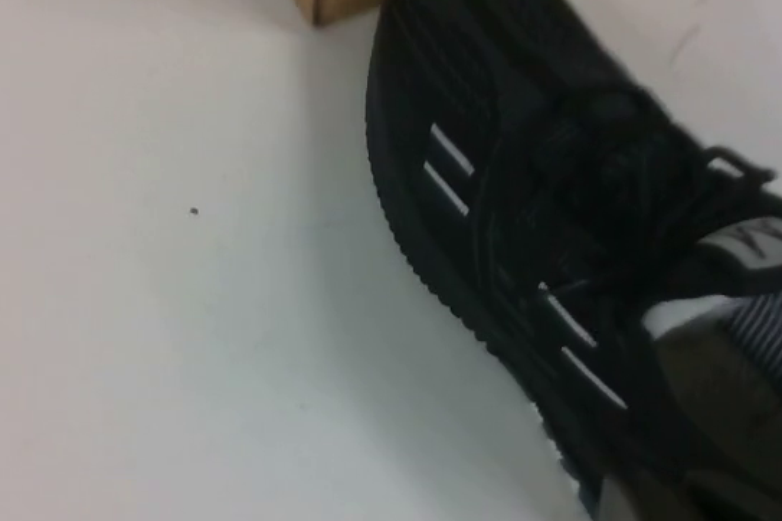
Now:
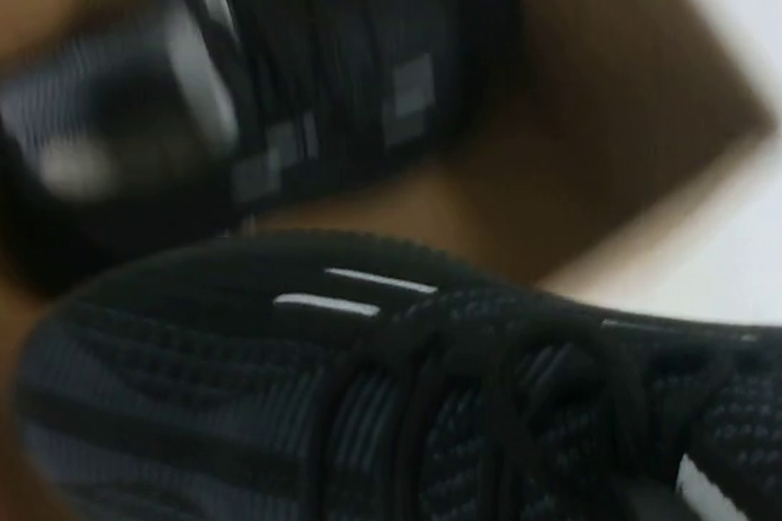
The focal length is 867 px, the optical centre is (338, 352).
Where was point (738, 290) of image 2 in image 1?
out of view
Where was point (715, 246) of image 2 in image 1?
out of view
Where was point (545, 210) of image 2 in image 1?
out of view
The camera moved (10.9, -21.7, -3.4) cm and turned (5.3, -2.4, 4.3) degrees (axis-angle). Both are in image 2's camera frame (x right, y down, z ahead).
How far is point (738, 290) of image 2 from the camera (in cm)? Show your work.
Match in image 1: out of view, so can't triangulate
Depth ≈ 43.8 cm
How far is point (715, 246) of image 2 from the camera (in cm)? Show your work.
Match in image 1: out of view, so can't triangulate
Depth ≈ 44.4 cm
